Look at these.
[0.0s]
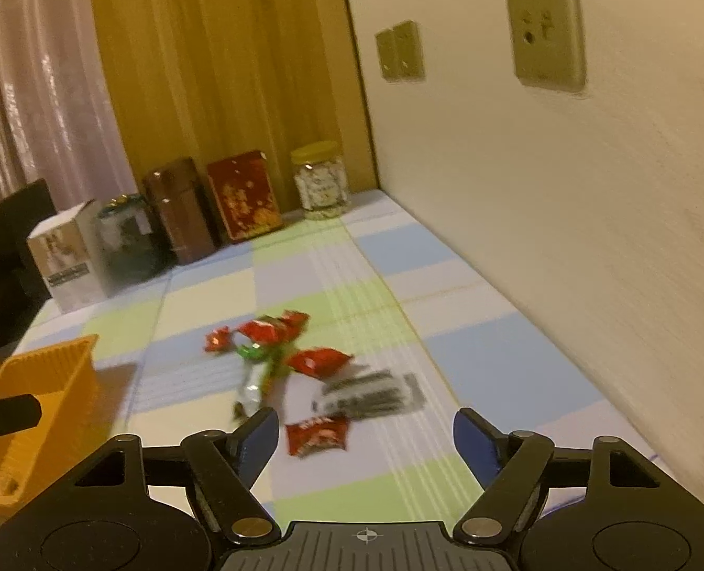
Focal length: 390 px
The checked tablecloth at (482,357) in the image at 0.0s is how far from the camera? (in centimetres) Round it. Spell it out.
Thirty-seven centimetres.

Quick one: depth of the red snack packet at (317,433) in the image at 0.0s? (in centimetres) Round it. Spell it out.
Thirty-one centimetres.

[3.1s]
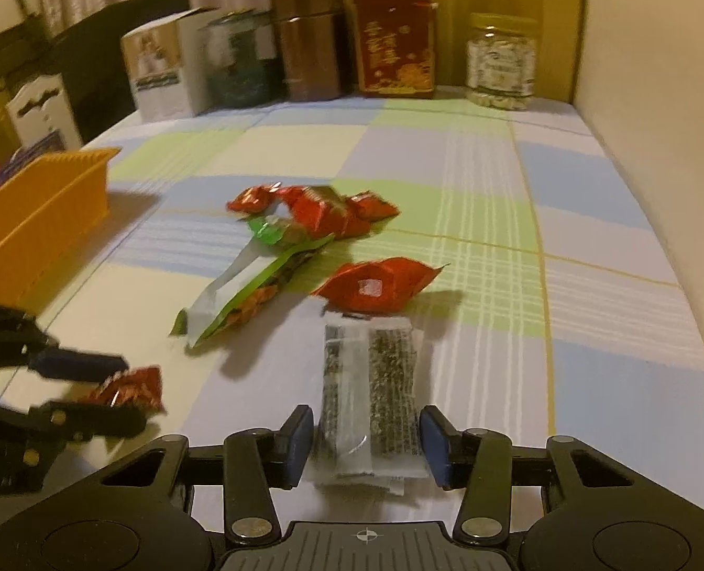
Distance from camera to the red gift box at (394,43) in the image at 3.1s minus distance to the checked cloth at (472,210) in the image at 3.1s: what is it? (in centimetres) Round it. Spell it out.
Eighteen centimetres.

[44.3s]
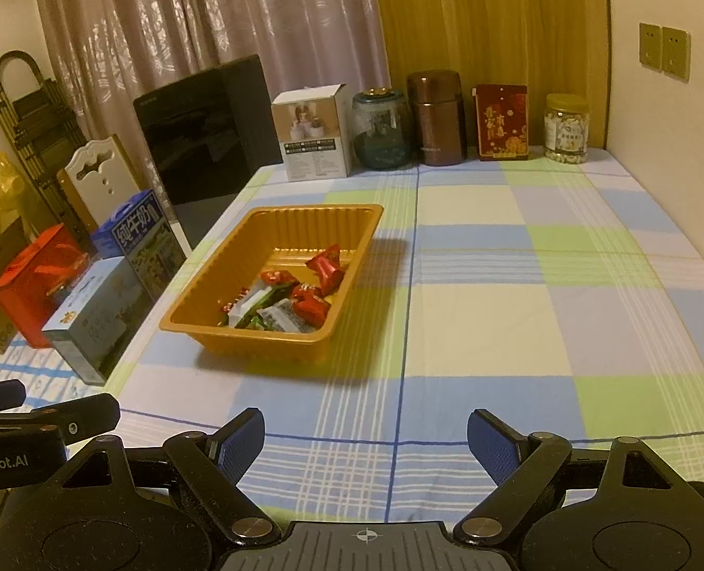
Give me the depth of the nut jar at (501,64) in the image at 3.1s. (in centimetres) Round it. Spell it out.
Forty-four centimetres.

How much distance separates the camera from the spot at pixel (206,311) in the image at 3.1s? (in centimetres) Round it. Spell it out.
Twenty centimetres.

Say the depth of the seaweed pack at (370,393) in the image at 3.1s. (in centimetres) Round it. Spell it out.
Fourteen centimetres.

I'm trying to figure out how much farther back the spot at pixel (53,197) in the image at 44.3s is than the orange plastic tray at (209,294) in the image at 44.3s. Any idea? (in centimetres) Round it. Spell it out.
One hundred fifteen centimetres.

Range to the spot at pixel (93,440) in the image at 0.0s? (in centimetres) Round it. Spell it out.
Thirty-six centimetres.

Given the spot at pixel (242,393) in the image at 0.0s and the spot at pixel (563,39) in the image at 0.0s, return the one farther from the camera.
The spot at pixel (242,393) in the image at 0.0s.

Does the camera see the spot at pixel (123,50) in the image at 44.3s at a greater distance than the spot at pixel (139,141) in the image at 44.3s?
Nope.

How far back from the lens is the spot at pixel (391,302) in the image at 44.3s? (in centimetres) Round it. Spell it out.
Forty-eight centimetres.

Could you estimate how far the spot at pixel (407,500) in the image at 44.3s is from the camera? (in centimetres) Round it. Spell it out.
Twenty-eight centimetres.

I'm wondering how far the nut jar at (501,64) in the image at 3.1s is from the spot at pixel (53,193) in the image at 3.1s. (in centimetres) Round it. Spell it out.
Sixty-two centimetres.

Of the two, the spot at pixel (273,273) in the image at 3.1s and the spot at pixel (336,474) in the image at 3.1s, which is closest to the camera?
The spot at pixel (336,474) in the image at 3.1s.

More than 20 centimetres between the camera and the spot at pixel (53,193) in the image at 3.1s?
Yep.

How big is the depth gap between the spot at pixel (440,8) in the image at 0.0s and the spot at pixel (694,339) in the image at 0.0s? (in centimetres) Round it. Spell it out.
Eighteen centimetres.

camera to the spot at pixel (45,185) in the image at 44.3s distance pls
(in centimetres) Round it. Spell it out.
One hundred fifty-nine centimetres.

